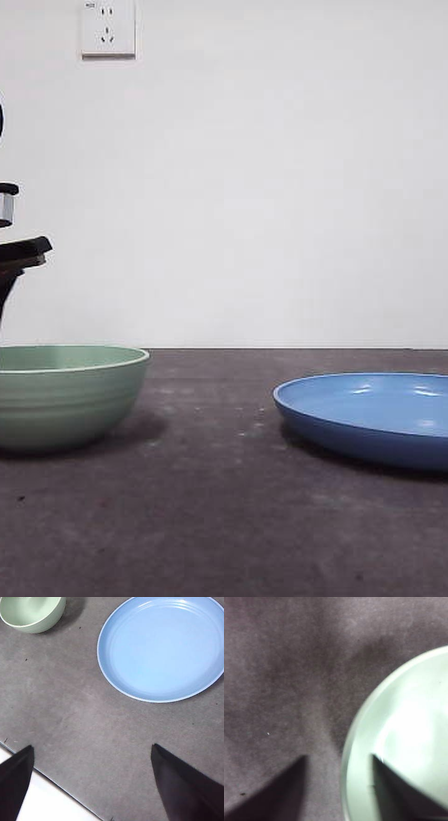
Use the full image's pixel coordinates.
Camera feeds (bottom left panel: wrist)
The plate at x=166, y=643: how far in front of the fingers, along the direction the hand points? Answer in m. 0.274
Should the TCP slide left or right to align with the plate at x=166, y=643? right
